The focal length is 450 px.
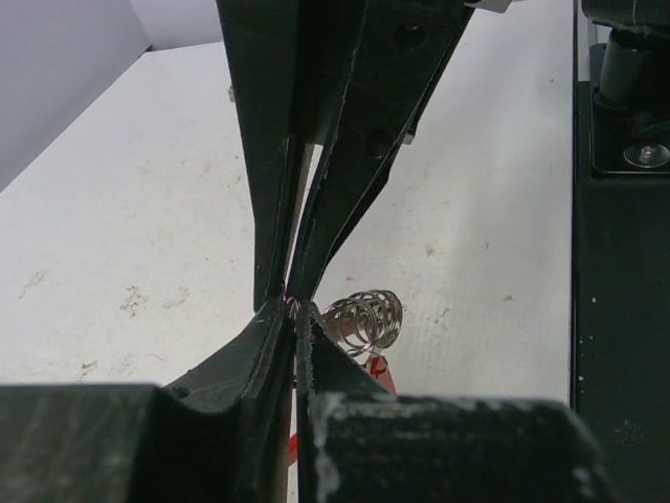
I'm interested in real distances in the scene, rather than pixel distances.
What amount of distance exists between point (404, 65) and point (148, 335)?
331 mm

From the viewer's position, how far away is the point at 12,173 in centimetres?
64.5

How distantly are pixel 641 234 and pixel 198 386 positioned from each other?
345mm

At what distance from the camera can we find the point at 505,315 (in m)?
0.31

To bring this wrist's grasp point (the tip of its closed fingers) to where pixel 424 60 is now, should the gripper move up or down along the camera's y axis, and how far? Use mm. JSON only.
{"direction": "up", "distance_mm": 67}

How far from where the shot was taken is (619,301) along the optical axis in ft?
0.97

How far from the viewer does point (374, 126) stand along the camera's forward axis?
13.0 centimetres

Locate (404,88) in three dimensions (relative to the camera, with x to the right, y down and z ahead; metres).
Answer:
(0.018, -0.043, 0.122)

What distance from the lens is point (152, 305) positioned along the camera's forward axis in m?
0.39

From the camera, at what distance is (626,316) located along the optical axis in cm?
28.9

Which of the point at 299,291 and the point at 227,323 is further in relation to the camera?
the point at 227,323

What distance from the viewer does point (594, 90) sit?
422mm

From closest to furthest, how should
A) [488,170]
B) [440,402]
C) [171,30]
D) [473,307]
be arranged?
[440,402]
[473,307]
[488,170]
[171,30]

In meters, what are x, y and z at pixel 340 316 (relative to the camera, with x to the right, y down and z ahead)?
(0.002, 0.023, 0.162)

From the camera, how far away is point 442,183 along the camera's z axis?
1.334 ft

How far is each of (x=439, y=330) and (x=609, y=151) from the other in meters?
0.21

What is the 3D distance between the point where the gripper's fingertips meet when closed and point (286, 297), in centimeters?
1.5

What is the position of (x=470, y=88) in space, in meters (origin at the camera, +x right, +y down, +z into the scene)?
(0.144, -0.173, 0.493)

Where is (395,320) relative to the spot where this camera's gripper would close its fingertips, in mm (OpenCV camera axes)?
(36, 7, 25)

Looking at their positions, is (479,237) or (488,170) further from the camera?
(488,170)

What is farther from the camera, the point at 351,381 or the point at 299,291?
the point at 299,291

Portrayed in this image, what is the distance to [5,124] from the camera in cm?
64.3

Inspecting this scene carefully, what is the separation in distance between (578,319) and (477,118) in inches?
9.31

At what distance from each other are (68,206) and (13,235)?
0.07m

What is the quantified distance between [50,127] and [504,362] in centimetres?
75.9

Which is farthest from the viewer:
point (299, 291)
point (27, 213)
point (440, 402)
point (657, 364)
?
point (27, 213)

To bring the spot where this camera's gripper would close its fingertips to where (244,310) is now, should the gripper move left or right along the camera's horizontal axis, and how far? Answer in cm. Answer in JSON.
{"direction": "left", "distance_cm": 6.0}
